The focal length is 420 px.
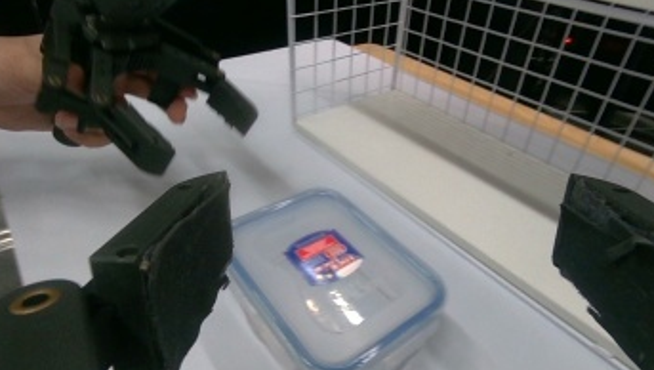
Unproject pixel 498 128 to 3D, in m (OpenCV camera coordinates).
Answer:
(0.194, -0.064, 0.456)

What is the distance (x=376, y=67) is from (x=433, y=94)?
0.147 meters

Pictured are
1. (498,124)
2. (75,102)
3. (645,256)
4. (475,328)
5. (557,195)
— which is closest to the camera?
(645,256)

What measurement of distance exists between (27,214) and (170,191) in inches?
12.84

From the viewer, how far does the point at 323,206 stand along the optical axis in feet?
0.907

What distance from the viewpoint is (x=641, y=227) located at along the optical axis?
0.224 feet

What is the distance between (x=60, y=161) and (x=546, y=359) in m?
0.431

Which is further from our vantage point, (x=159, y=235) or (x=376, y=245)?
(x=376, y=245)

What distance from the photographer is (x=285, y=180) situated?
0.386m

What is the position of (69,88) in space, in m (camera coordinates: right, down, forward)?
(-0.142, -0.054, 0.237)

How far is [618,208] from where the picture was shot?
2.89 inches

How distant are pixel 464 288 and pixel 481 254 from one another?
3.0cm

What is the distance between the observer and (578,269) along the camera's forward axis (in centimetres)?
8.4

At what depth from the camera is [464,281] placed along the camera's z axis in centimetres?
29.1

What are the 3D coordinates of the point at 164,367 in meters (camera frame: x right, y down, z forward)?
(-0.026, 0.030, 0.070)

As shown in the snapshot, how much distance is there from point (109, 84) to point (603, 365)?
33.6 centimetres

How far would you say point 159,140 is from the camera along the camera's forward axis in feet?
0.775

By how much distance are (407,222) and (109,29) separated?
253mm

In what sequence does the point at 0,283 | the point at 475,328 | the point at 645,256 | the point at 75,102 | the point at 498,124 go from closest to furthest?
the point at 645,256
the point at 75,102
the point at 475,328
the point at 498,124
the point at 0,283

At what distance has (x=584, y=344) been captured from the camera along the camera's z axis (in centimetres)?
25.0

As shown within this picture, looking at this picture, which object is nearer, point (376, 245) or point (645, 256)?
point (645, 256)

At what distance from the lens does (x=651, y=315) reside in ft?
0.217

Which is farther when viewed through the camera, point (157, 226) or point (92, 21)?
point (92, 21)
